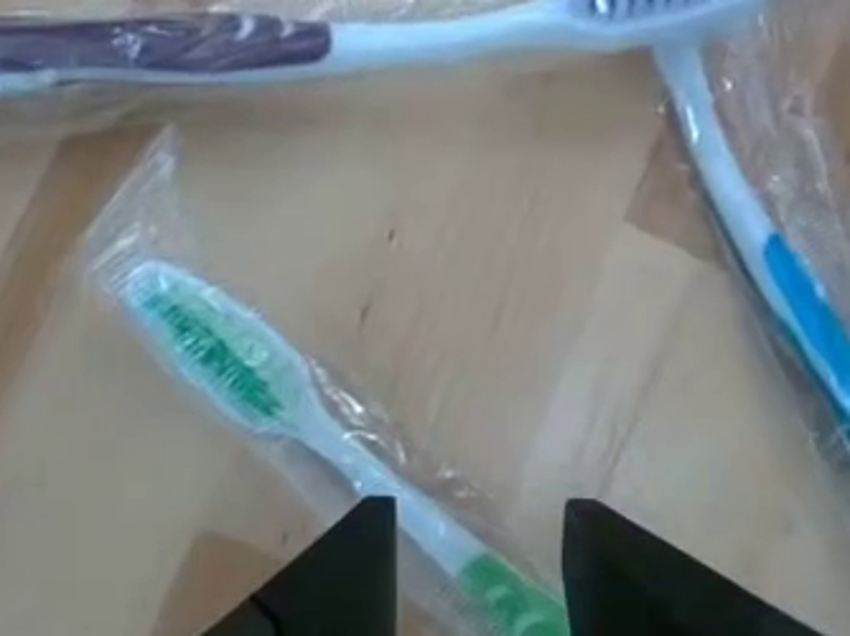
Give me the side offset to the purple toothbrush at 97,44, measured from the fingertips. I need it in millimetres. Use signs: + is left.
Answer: 54
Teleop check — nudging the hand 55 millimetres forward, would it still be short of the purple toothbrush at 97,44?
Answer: nope
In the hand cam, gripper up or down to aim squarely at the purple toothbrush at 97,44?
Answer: up
